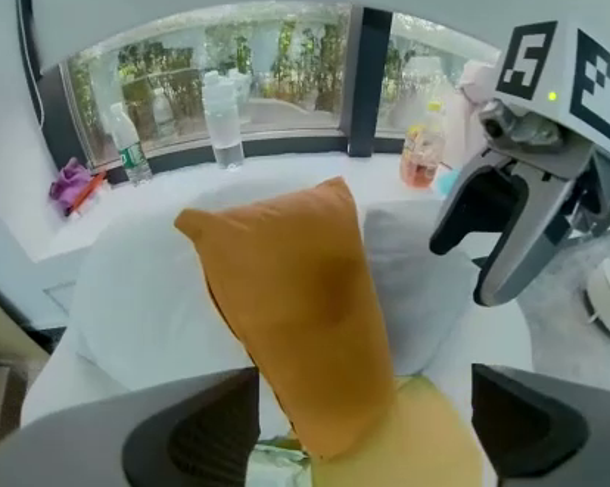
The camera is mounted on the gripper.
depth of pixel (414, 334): 35.0 cm.
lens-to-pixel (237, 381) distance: 8.7 cm.
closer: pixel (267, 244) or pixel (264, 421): Pixel (267, 244).
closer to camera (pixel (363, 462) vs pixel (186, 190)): Pixel (363, 462).
